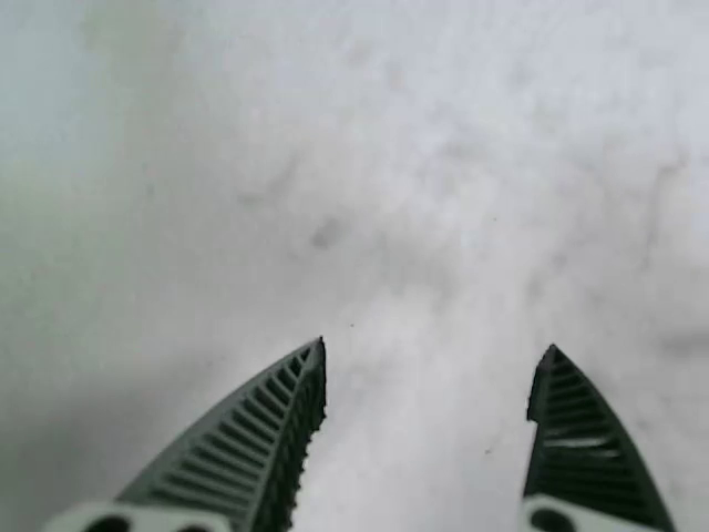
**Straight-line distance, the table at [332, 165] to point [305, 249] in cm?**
2.6 cm

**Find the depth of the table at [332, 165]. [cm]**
14.8 cm

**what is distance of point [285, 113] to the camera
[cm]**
14.9 cm

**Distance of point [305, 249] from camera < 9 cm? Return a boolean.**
False

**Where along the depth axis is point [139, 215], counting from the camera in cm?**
14.9 cm

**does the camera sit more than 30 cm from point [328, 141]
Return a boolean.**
False

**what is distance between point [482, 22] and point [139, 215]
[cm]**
11.5 cm

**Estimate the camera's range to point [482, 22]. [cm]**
14.8 cm

